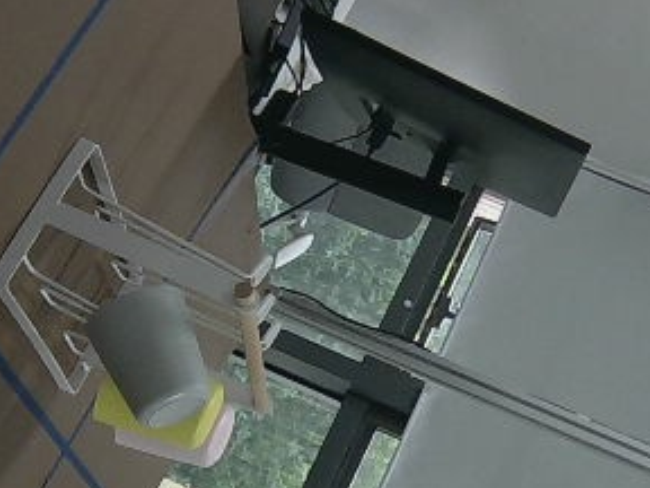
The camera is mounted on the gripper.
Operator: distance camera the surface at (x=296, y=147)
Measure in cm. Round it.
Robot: 132
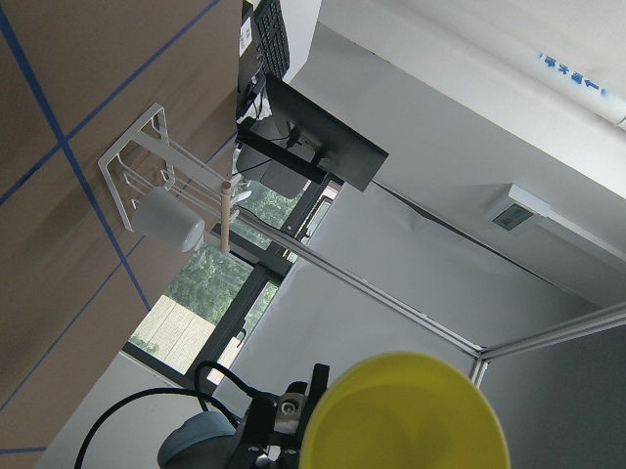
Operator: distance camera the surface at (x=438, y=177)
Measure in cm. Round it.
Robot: 276
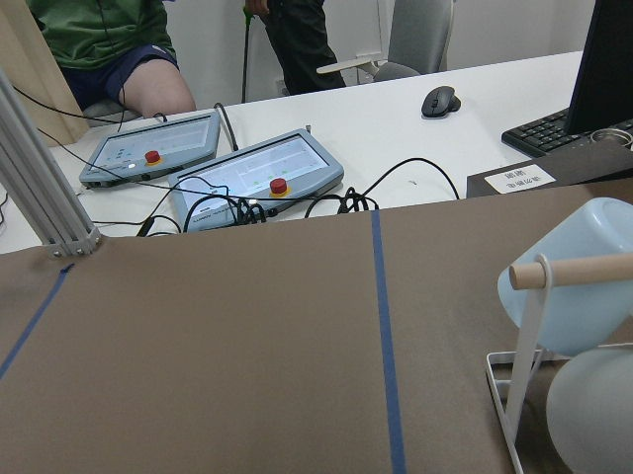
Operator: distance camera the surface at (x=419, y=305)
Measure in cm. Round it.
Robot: 45
